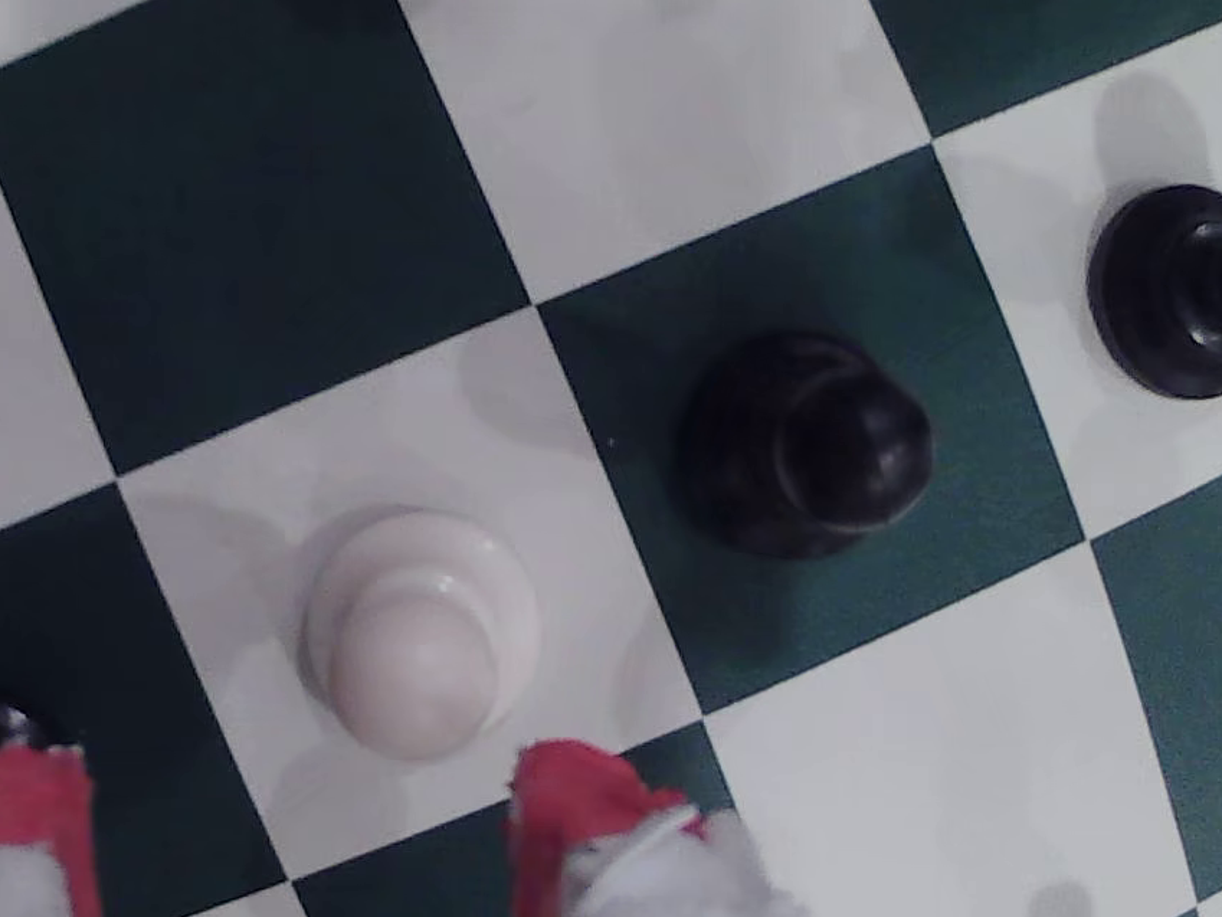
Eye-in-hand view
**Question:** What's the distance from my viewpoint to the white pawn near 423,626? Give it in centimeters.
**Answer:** 13.9 cm.

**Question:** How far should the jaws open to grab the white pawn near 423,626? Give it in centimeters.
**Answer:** It measures about 1.9 cm.

